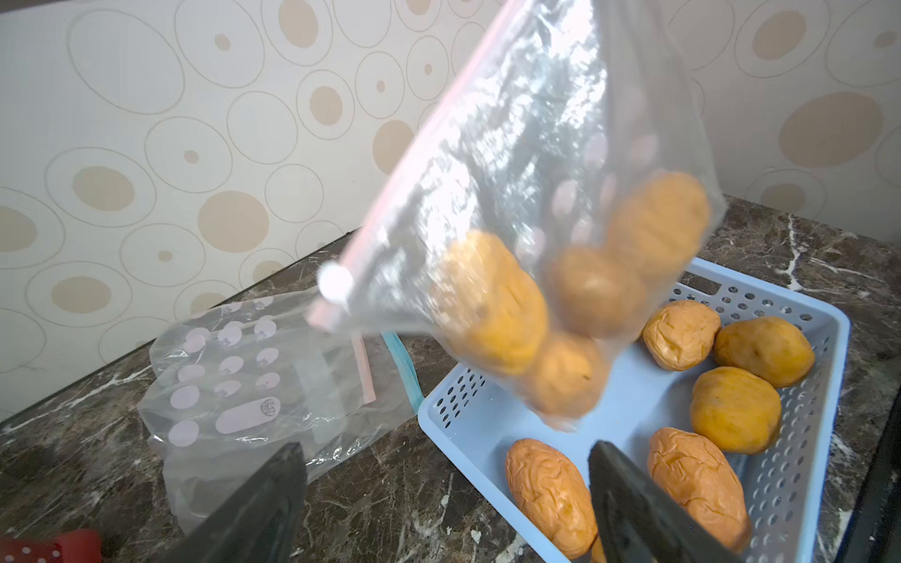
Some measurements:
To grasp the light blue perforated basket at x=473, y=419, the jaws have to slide right.
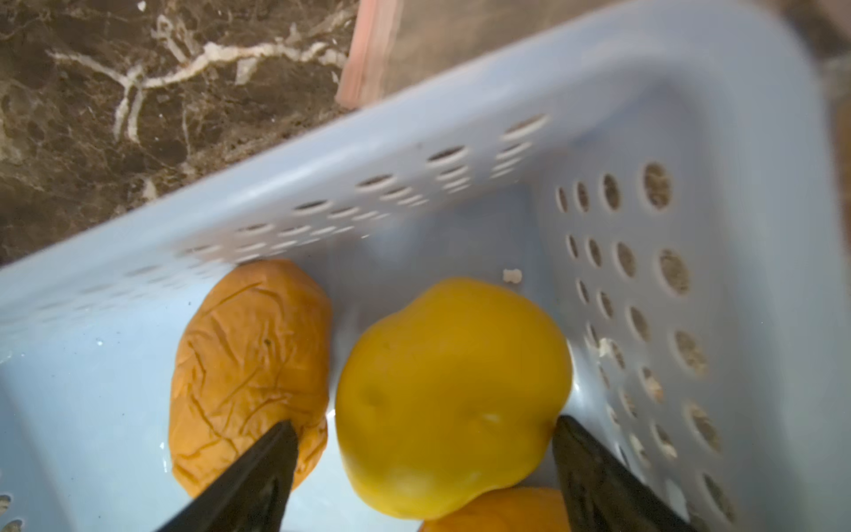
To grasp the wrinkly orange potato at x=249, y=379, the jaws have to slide left.
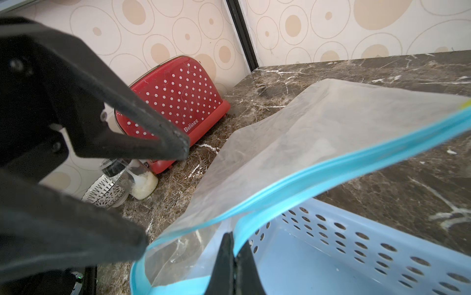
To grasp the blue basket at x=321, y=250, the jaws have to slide right.
